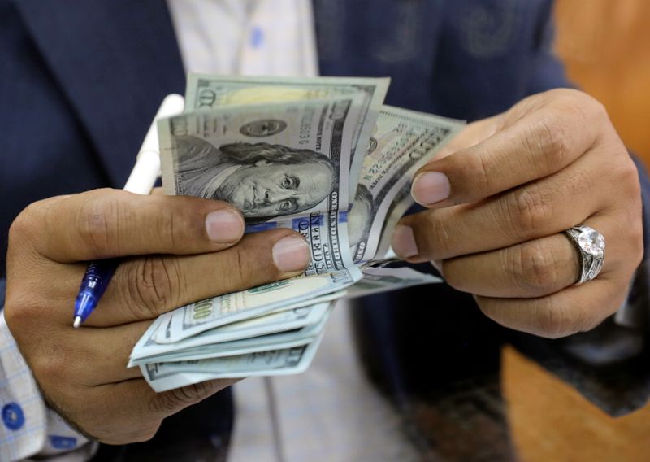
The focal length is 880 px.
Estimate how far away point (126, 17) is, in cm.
43.8
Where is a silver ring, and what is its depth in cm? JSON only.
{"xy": [587, 251], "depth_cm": 32.8}
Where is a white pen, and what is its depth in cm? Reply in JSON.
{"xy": [132, 185], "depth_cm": 31.6}
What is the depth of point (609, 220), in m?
0.339
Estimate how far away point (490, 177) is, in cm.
31.6
